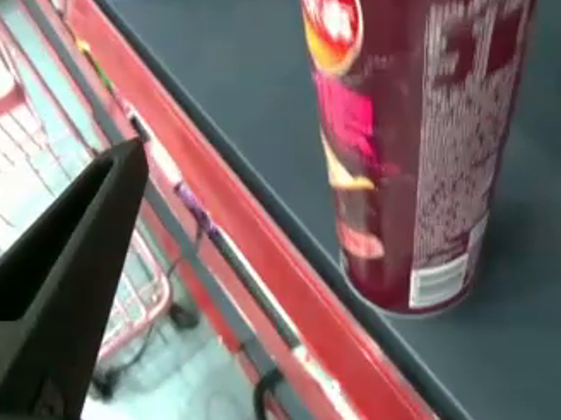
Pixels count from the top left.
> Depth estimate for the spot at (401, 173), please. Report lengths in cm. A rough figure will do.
17
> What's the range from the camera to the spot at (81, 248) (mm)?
94
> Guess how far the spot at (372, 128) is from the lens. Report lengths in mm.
154
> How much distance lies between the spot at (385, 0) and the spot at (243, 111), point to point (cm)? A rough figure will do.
24
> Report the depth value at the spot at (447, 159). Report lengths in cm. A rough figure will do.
16
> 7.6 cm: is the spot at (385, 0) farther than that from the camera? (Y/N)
Y
